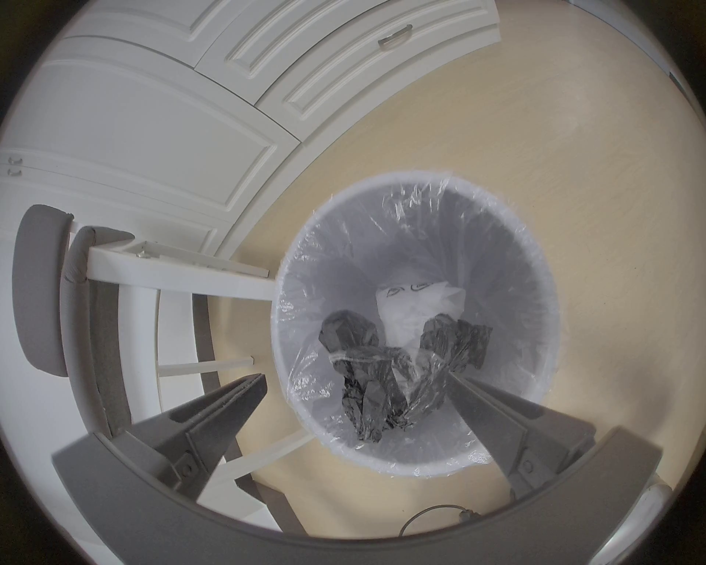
If I'm looking through this camera, how far away is the point at x=262, y=367? Roughly is fine.
0.59 m
camera to the point at x=338, y=124 distance pls
Roughly is fine.
0.48 m
Estimate how far from the lens the point at x=303, y=112 is. Roughly is fine.
0.40 m
